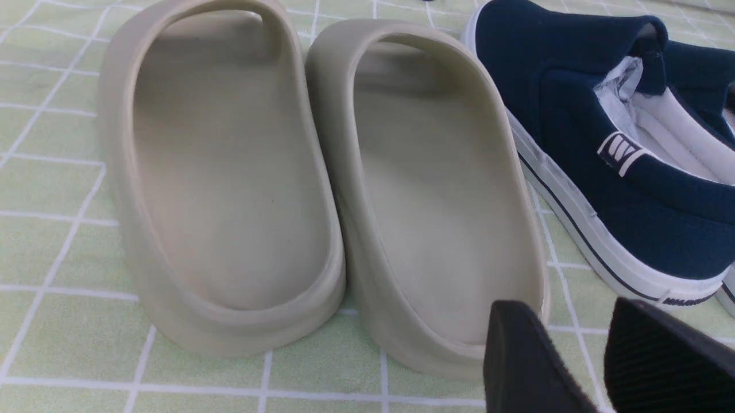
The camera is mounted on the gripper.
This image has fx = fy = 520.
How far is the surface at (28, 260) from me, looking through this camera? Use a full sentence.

Seen from the camera, the surface at (28, 260) lies at a depth of 0.222 meters.

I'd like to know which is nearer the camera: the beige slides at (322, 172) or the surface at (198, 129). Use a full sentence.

Looking at the beige slides at (322, 172) and the surface at (198, 129), what sits nearer the lens is the beige slides at (322, 172).

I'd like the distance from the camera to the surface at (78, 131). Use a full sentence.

From the viewpoint of this photo, the surface at (78, 131) is 0.281 meters away.

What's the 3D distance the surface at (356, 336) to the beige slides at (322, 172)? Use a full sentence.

A string stretched from the surface at (356, 336) to the beige slides at (322, 172) would measure 0.074 meters.

